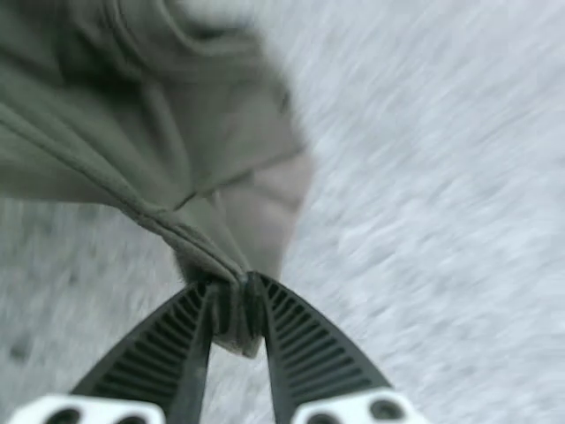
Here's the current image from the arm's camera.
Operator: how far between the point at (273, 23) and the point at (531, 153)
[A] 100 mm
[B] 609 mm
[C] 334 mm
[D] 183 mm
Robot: D
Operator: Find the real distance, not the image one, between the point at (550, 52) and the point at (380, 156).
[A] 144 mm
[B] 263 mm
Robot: A
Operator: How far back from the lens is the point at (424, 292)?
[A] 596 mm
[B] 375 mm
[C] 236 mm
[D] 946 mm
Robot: C
